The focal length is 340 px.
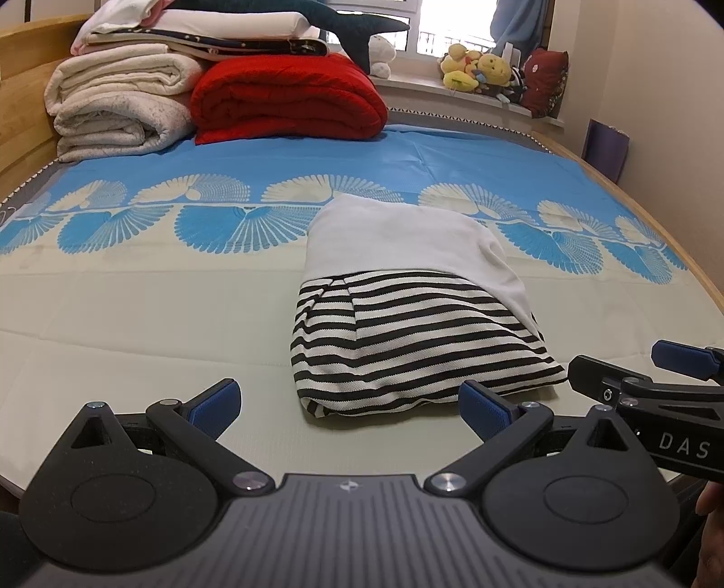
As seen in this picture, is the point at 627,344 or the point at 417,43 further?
the point at 417,43

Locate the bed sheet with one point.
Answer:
(136, 308)

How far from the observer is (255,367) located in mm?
318

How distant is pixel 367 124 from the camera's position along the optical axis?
0.860m

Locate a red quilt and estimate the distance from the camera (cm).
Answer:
(290, 99), 77.9 cm

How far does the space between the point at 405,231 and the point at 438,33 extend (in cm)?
213.5

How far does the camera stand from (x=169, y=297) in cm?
38.1

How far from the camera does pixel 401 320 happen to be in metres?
0.289

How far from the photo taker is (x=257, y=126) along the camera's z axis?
83.2cm

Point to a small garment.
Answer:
(406, 308)

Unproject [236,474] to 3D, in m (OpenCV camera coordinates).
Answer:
(-0.024, 0.036, 0.061)

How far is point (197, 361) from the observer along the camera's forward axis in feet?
1.044

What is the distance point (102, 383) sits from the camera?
0.278m

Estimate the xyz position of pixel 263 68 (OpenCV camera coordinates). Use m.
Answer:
(-0.236, -0.614, 0.708)

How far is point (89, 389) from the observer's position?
0.270m

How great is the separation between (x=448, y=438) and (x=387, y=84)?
1.367m

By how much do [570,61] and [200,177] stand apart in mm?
1591

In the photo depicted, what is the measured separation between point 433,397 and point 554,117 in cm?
162.0

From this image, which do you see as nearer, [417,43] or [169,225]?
[169,225]

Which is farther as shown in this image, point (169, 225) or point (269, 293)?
point (169, 225)
